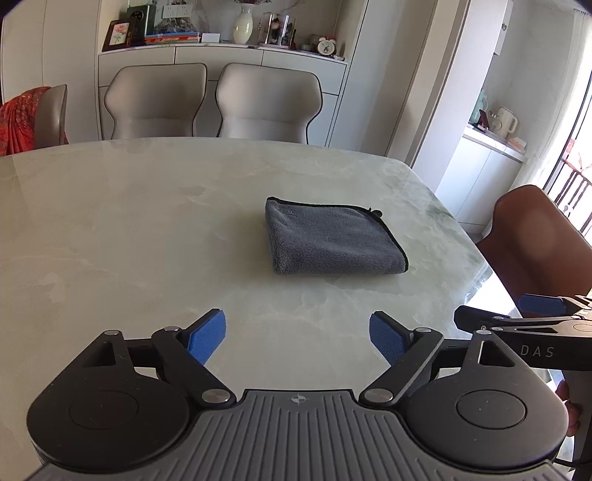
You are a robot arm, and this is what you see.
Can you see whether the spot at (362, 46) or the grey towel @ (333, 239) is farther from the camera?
The spot at (362, 46), it's more distant.
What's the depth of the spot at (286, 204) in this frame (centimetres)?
The depth is 43.0 centimetres.
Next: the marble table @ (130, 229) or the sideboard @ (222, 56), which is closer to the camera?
That would be the marble table.
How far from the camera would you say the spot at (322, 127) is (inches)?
Maybe 54.5 inches.
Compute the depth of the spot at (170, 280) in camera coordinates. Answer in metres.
Maybe 0.309 metres.
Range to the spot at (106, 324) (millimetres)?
Looks like 247 millimetres.
